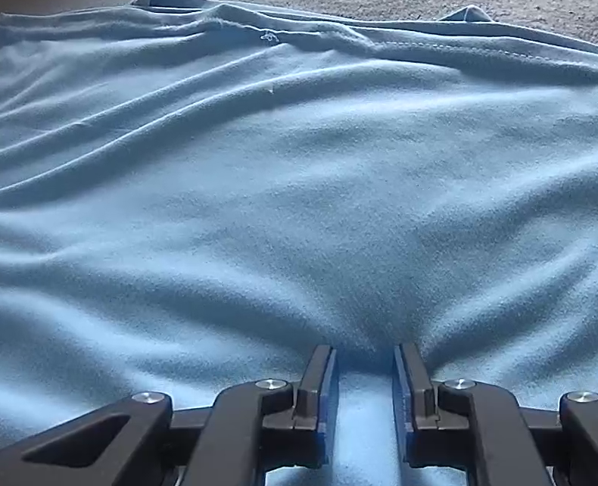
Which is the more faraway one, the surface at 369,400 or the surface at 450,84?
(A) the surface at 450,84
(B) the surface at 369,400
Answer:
(A)
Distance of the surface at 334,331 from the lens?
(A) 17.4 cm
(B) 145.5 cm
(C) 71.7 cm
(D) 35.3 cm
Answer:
(A)
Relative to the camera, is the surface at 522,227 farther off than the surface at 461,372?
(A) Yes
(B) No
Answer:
(A)
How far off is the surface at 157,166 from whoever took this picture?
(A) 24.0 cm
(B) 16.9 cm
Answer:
(A)
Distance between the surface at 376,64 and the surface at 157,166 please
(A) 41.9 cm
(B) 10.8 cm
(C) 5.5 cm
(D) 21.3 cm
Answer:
(B)
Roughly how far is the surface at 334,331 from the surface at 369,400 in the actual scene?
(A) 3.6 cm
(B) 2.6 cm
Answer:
(B)
